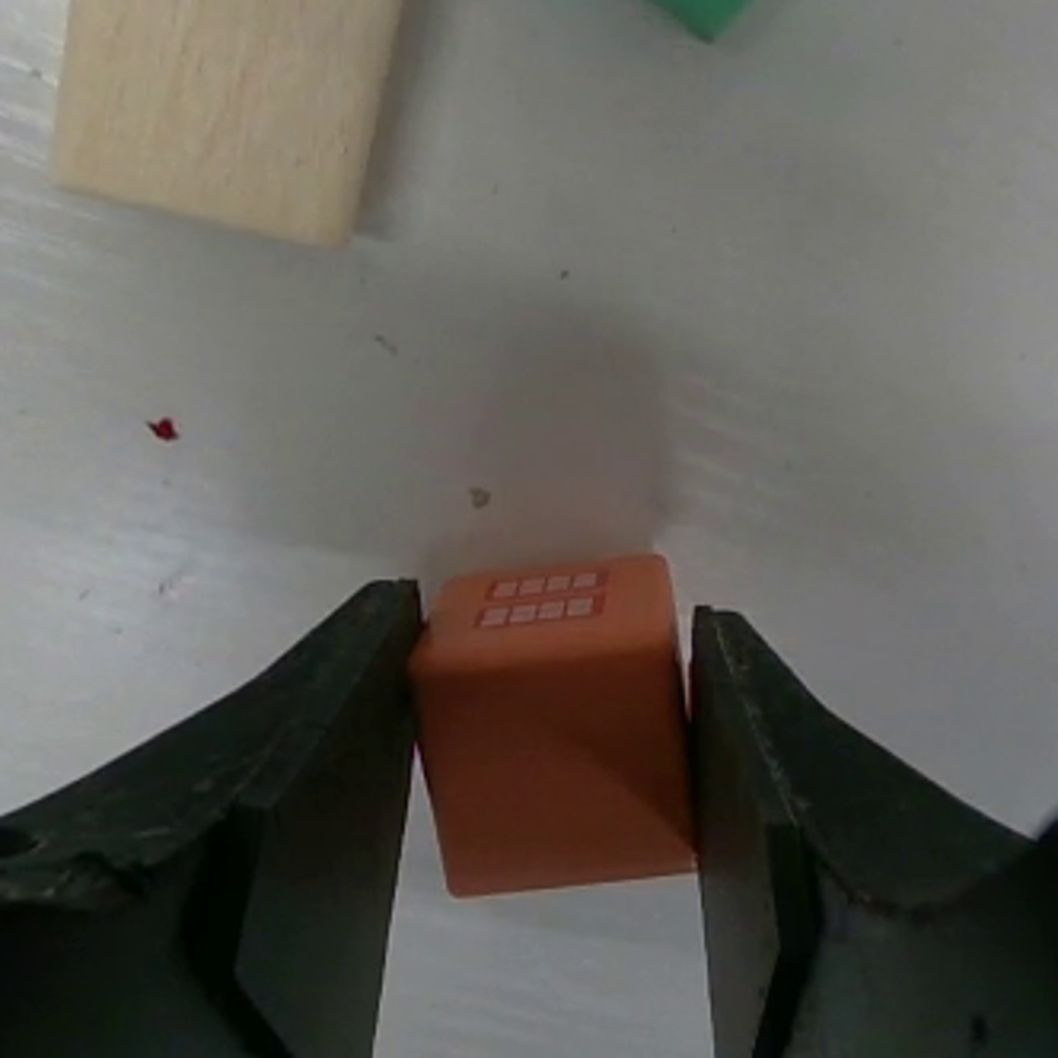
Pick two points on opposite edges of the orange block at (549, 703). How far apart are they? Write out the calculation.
Physical span ≈ 3.7 cm
Opposite edges: (534, 570), (571, 883)
Apparent span = √((571 - 534)² + (883 - 570)²) = 315 px
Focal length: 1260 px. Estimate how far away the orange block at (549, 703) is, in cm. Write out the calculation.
Depth = focal length · physical span / apparent span = 1260 · 3.7 / 315 = 14.8 cm
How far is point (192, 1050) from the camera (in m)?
0.067
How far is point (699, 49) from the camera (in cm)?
14.0
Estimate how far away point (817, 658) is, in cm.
17.7
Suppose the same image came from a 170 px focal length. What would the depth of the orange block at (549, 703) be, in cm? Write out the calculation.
Depth = focal length · physical span / apparent span = 170 · 3.7 / 315 = 2.0 cm
